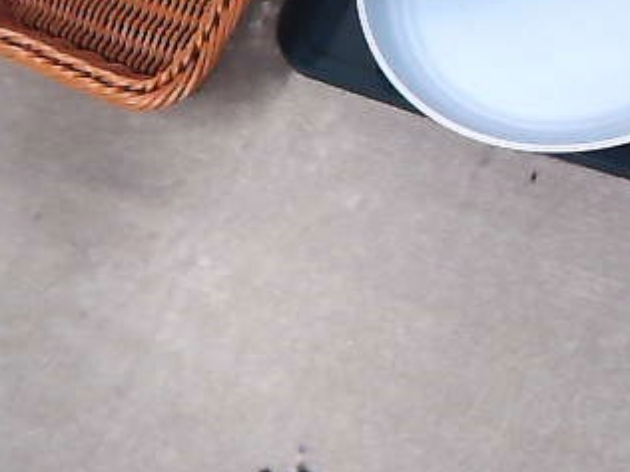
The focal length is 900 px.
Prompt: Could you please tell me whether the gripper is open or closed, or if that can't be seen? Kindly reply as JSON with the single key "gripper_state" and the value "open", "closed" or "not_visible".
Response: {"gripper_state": "not_visible"}

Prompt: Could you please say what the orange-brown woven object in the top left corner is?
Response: It is a wicker-style basket.

Prompt: 70 centimeters — is the surface at (579, 289) closer than that to the camera? Yes or no?
Response: yes

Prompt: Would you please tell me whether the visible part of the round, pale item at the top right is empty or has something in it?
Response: The visible part of it is empty.

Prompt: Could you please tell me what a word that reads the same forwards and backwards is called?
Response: A word that reads the same forwards and backwards is called a palindrome.

